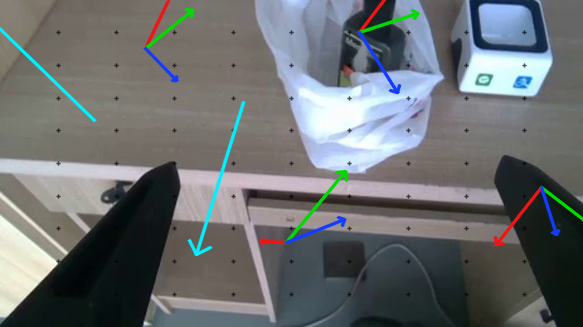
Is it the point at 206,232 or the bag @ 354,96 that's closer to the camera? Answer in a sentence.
Comparing the point at 206,232 and the bag @ 354,96, the smaller distance from the camera belongs to the bag @ 354,96.

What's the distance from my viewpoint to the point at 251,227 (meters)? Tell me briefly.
The depth of the point at 251,227 is 0.623 m.

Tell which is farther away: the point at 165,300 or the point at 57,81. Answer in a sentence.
Of the point at 165,300 and the point at 57,81, the one with the larger depth is the point at 165,300.

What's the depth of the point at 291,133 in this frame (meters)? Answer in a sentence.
Relative to the camera, the point at 291,133 sits at a depth of 0.484 m.

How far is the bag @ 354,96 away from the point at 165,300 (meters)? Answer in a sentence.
The real-world distance between the bag @ 354,96 and the point at 165,300 is approximately 0.815 m.

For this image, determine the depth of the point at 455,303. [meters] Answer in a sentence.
The z-distance from the camera to the point at 455,303 is 1.057 m.

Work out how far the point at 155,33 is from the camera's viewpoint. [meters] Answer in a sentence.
In camera coordinates, the point at 155,33 has a depth of 0.603 m.

